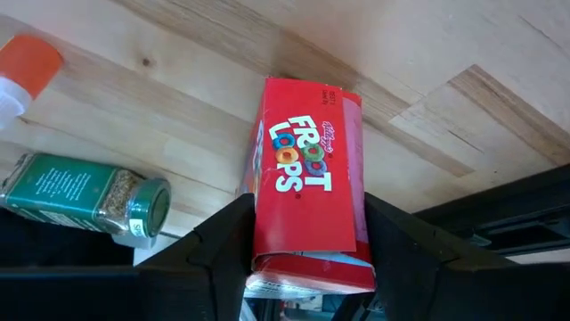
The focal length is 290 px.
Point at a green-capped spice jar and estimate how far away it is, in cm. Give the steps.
Position in the image: (85, 191)
Endpoints: (76, 227), (94, 162)
Size in pixels = sqrt((94 - 76)^2 + (227 - 162)^2) = 67 px
Physical size: about 5.0 cm
Depth = focal length * physical size / size in pixels = 290 * 5.0 / 67 = 21.6 cm
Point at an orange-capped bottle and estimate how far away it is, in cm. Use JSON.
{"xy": [22, 71], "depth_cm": 11.7}
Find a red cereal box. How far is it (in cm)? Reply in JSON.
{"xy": [303, 179], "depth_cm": 9.0}
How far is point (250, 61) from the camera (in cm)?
12.1
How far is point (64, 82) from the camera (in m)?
0.148
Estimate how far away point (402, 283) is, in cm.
7.5
